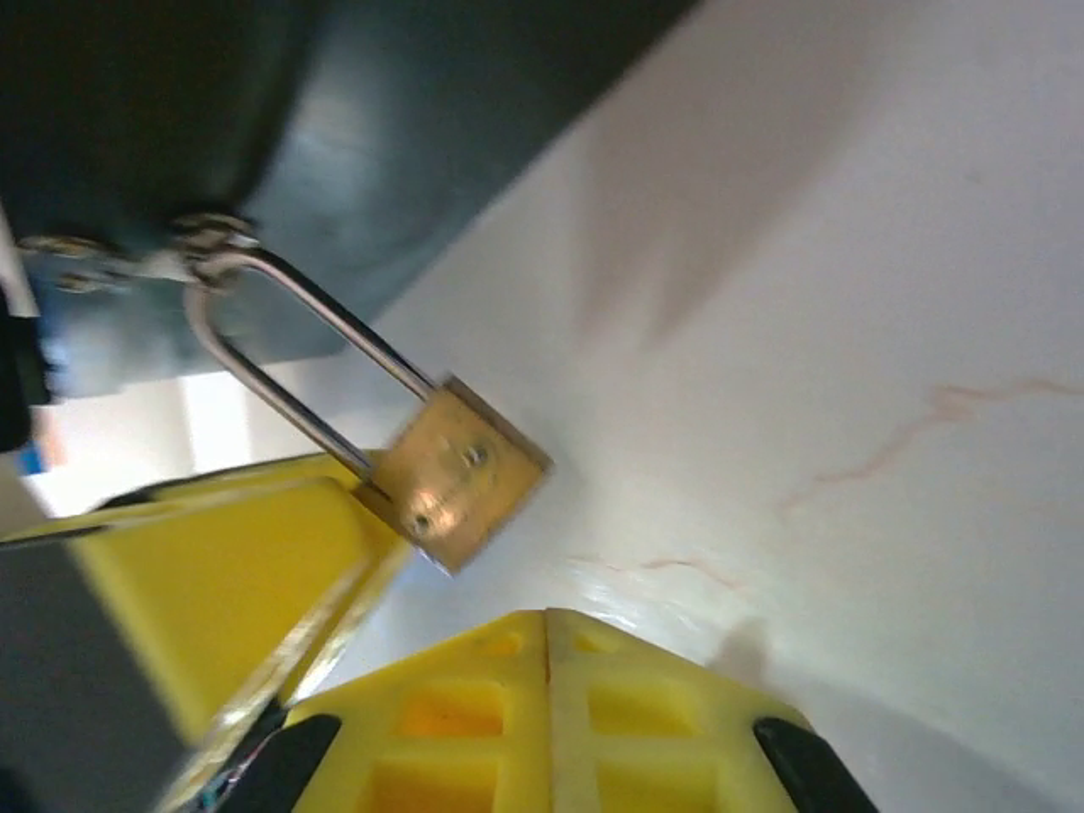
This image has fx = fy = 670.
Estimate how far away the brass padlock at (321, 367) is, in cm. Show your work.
Real span: about 7.6 cm
Edge pixels: (177, 247), (505, 520)
Span in the image = sqrt((505 - 177)^2 + (520 - 247)^2) = 427 px
Depth = focal length * real span / span in the image = 670 * 7.6 / 427 = 11.9 cm
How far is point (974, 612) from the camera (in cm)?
7.5
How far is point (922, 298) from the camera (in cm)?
7.4
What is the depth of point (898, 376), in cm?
7.7
